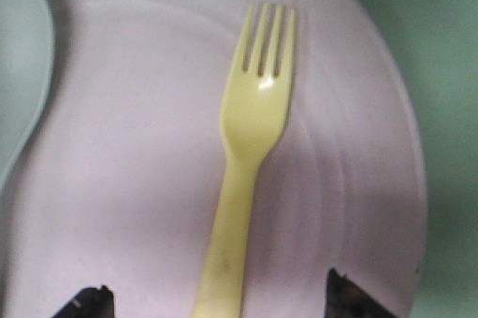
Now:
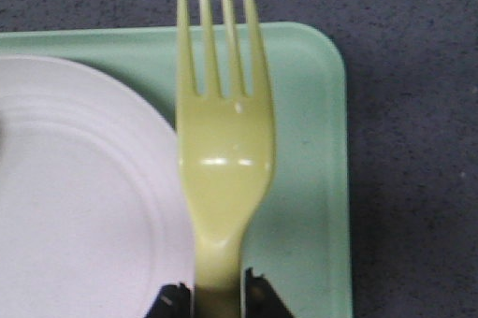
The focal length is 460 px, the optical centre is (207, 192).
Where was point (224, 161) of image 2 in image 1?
moved
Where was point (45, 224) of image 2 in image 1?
[150, 156]
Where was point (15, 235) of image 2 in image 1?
[107, 172]
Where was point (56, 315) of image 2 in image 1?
[171, 286]
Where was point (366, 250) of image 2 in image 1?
out of view
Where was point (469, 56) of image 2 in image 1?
out of view
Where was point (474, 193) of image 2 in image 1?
out of view
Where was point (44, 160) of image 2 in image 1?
[144, 60]
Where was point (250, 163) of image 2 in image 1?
moved
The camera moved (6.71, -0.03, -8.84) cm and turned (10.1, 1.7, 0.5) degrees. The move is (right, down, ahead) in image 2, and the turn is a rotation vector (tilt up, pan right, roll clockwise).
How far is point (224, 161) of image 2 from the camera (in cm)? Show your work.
In image 1: it moved, so can't triangulate
Depth by eye: about 11.0 cm
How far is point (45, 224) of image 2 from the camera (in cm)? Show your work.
In image 1: (150, 156)
Lens distortion: small
Without the rotation = (150, 156) rotated by (-10.1, -1.7, -0.5) degrees = (136, 238)
Disparity in x = 136 - 45 = 91 px
Pixels from centre = 136 - 207 = -71 px
Depth = (focal length * move right - pixels from centre * move ahead) / disparity = (460 * 6.71 - (-71) * (-8.84)) / 91 = (3086.6 - 627.64) / 91 = 2458.96 / 91 = 27.0 cm
